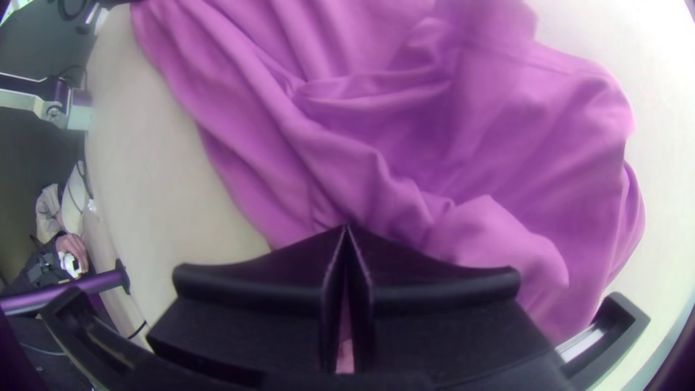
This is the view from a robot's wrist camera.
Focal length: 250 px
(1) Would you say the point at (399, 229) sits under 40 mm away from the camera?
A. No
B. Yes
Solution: A. No
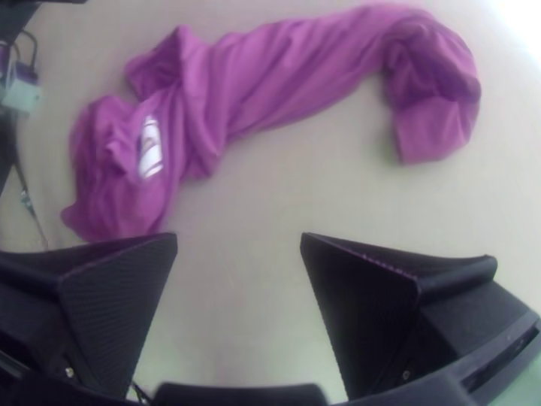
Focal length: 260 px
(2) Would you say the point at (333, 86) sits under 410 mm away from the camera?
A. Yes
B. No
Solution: A. Yes
